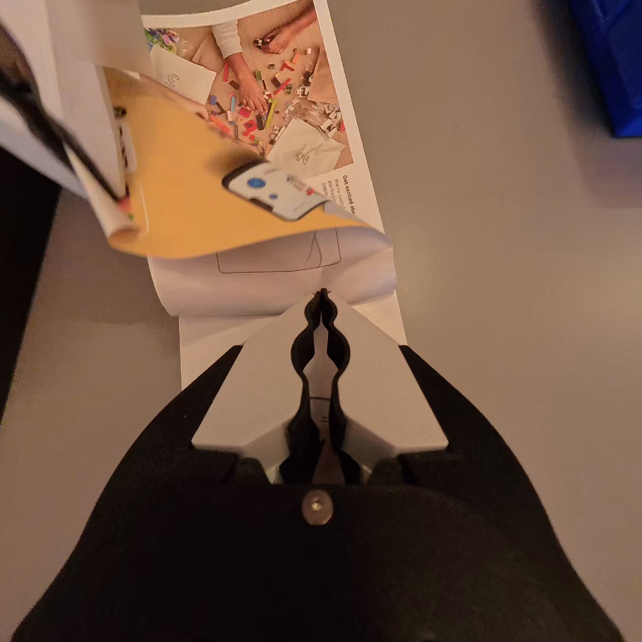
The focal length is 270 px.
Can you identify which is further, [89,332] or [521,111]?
[521,111]

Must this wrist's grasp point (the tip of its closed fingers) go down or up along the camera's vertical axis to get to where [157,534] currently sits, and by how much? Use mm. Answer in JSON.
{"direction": "down", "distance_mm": 51}

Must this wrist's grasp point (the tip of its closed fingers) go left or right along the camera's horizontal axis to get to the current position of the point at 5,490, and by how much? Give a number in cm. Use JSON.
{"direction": "left", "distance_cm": 16.0}

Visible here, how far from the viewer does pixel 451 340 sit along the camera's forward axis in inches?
6.05

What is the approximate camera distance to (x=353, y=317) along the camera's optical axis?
0.111 m

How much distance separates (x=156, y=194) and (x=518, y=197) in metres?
0.206

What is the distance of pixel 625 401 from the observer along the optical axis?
14.6 centimetres

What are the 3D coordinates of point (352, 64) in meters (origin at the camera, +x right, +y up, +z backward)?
(0.024, 0.189, -0.198)

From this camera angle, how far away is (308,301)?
12.2 centimetres

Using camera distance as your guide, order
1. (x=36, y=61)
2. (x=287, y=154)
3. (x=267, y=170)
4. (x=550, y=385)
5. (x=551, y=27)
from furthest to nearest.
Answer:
(x=551, y=27) → (x=287, y=154) → (x=550, y=385) → (x=267, y=170) → (x=36, y=61)

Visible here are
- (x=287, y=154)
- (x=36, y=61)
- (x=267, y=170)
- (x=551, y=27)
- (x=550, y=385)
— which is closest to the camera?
(x=36, y=61)

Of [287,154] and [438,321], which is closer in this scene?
[438,321]

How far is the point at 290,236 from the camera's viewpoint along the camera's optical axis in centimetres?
15.7

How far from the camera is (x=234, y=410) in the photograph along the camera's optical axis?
0.071m

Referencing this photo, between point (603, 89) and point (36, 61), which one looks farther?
point (603, 89)

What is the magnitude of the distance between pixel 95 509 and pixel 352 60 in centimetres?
28.0

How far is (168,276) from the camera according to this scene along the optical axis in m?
0.138

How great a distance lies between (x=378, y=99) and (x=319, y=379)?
0.199 m

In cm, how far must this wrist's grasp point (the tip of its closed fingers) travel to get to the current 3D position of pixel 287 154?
10.3

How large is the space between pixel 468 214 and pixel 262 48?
0.194m

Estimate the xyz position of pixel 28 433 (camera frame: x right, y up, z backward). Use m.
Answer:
(-0.155, -0.059, -0.142)

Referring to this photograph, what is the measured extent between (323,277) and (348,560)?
0.128m

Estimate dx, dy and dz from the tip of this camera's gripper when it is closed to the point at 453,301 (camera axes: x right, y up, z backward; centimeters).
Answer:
(7.7, -0.3, -0.6)

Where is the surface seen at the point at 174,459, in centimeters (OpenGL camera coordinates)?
(-3.3, -3.1, -6.0)

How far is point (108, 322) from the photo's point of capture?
156 millimetres

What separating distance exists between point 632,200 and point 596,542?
20.2 centimetres

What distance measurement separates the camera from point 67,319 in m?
0.156
